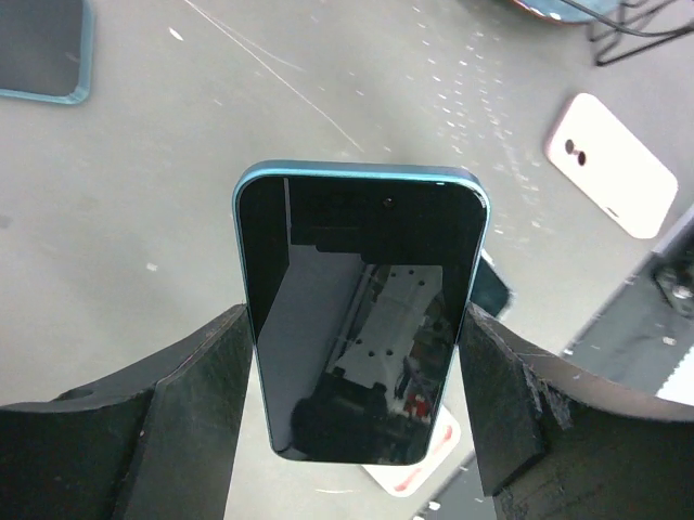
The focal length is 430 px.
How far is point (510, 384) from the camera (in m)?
0.10
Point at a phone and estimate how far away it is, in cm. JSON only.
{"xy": [360, 254], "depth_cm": 12.4}
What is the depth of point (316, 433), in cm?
17.4
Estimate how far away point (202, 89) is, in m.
0.29
